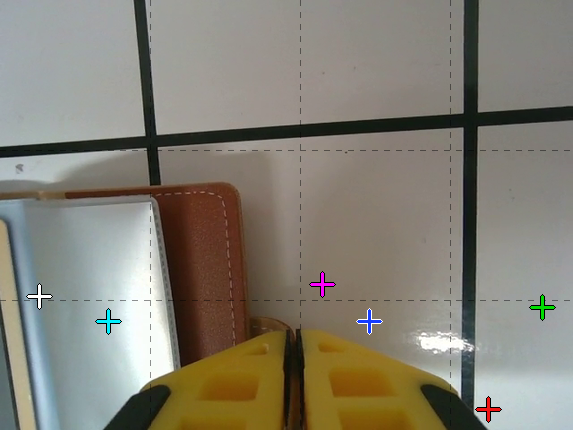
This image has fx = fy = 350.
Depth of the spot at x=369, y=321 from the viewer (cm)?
~11.4 cm
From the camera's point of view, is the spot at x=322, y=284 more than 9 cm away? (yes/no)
Yes
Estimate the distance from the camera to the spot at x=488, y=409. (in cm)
~11.2 cm
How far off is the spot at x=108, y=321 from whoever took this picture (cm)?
~9.6 cm
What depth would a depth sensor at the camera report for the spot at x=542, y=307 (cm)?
~10.6 cm
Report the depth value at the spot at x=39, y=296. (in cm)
~9.5 cm
